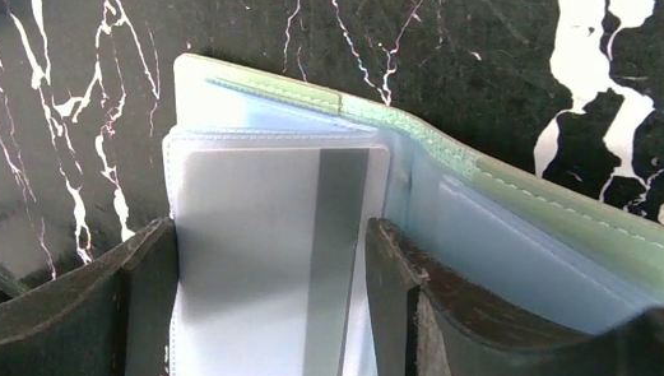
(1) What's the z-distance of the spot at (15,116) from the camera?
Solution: approx. 247 mm
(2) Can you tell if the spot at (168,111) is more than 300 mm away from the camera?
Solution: no
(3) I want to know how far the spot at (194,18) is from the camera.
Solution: approx. 166 mm
